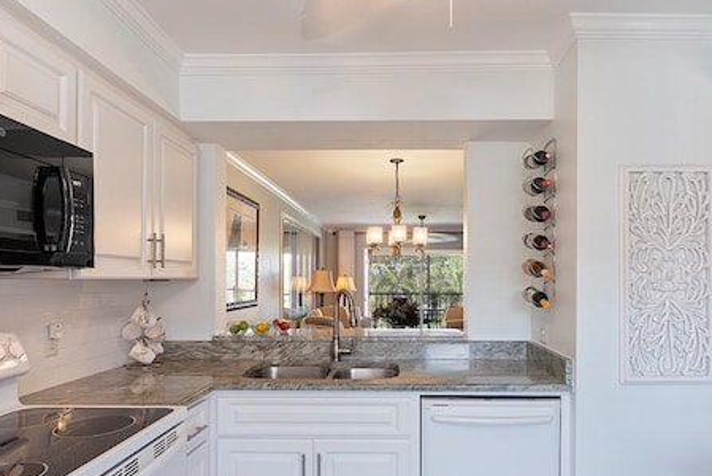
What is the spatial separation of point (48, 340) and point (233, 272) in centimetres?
208

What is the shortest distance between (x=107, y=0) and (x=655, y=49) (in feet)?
6.93

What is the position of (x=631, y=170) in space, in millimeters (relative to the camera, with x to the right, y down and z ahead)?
(1128, -272, 2061)

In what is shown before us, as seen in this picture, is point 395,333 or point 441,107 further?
point 395,333

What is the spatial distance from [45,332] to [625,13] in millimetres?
2639

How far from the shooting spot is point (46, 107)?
1666 millimetres

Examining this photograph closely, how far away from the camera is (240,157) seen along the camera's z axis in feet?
13.8

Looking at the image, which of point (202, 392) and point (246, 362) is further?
point (246, 362)

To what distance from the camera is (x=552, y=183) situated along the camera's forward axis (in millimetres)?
2378

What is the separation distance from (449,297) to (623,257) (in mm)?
7958

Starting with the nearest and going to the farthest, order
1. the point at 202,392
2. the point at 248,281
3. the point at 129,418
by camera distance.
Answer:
the point at 129,418 → the point at 202,392 → the point at 248,281

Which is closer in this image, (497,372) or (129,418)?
(129,418)

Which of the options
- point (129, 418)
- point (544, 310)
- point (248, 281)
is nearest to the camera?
point (129, 418)

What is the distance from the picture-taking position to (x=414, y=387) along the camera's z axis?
213cm

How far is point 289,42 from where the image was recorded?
2.32 metres

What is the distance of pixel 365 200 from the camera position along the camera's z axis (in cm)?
705

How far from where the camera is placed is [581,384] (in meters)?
2.02

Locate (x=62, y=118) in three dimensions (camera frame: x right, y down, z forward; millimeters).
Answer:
(-939, -380, 1733)

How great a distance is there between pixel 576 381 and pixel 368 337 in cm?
115

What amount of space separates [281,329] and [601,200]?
1.92 m

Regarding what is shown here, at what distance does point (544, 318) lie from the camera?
253 cm

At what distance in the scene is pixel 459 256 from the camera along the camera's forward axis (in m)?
10.0

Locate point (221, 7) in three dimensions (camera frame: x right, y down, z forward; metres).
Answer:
(-0.51, -0.88, 2.06)
